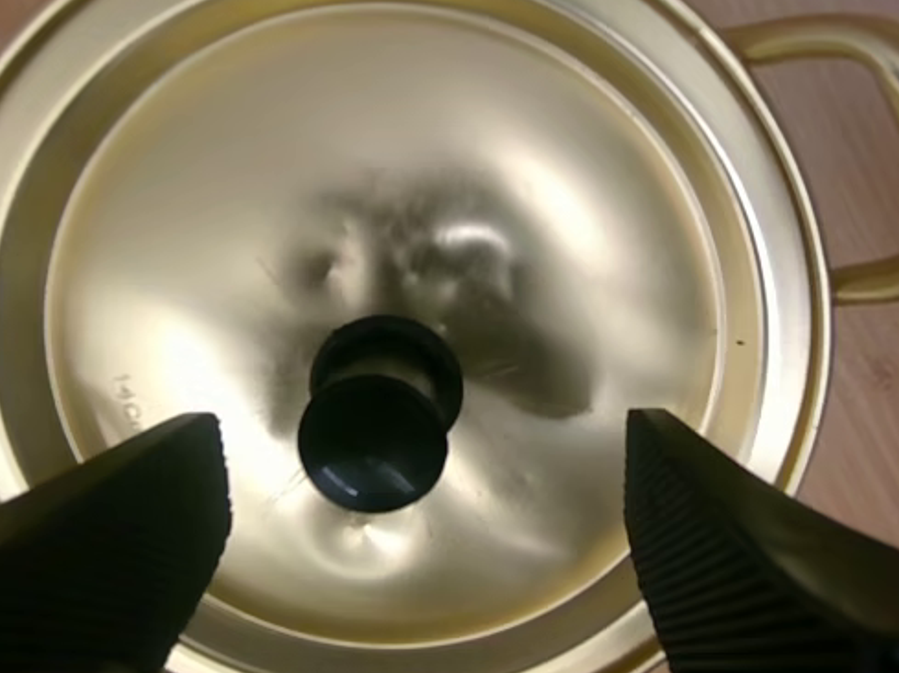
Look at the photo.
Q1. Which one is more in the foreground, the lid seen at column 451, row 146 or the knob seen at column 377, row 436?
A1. Looks like the knob.

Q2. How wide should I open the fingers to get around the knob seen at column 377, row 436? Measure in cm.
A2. My estimate is 2.3 cm.

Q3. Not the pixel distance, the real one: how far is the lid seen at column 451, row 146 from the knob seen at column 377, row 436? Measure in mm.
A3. Roughly 55 mm.

